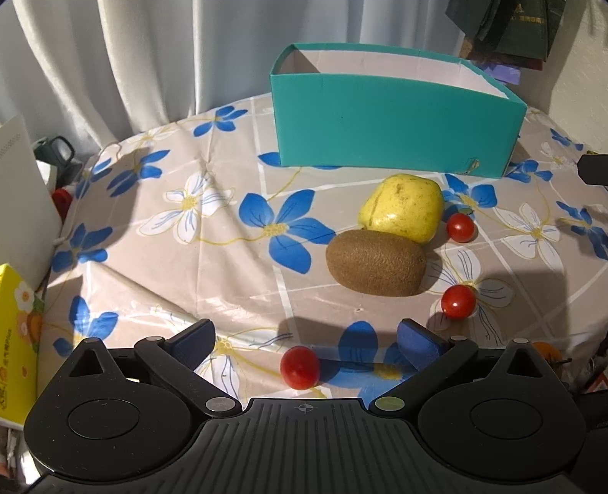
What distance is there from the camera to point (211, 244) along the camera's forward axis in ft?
0.816

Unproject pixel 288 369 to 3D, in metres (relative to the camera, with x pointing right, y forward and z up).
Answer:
(-0.009, 0.156, -0.071)

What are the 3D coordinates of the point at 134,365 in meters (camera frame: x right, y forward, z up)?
(-0.057, 0.078, -0.040)

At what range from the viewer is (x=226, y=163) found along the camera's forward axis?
1.100ft

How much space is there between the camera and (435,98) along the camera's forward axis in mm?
236

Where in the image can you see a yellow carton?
(14, 343)

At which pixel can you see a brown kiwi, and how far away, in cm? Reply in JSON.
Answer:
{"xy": [376, 263], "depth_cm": 18.2}

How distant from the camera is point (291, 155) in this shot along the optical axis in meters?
0.308

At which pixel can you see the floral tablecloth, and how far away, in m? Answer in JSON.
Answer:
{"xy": [181, 266], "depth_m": 0.235}

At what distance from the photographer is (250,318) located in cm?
20.1

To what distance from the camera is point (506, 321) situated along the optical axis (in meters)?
0.182

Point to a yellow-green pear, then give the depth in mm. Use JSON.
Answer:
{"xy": [402, 207], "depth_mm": 198}

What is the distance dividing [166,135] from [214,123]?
8.4 centimetres

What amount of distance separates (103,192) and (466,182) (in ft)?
1.557

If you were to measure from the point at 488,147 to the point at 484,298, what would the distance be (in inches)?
7.21

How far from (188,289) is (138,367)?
14.7 centimetres

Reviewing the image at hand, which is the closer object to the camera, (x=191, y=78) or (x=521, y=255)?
(x=521, y=255)

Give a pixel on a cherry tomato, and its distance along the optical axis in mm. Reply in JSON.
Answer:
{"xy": [301, 367], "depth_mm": 155}

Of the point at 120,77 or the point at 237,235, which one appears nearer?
the point at 237,235

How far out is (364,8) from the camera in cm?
42.6

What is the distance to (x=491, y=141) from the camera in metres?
0.259

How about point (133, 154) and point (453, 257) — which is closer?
point (453, 257)
